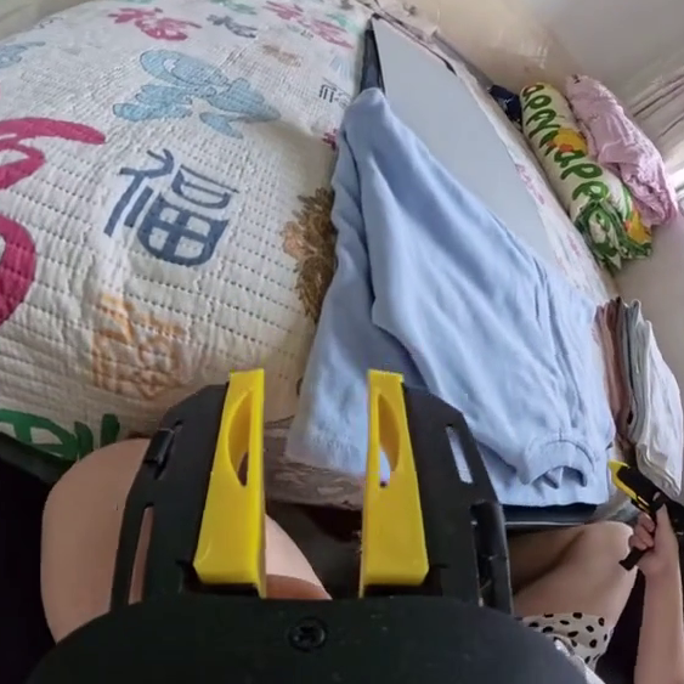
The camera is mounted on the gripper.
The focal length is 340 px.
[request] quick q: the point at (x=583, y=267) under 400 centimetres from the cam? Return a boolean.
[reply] true
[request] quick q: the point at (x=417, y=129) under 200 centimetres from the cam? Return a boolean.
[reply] true
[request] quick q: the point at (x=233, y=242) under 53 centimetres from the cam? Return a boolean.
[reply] true
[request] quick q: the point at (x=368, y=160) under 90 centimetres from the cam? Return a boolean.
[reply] true
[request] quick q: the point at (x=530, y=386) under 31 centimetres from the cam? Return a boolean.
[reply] false
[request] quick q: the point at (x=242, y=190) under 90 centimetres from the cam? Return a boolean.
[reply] true
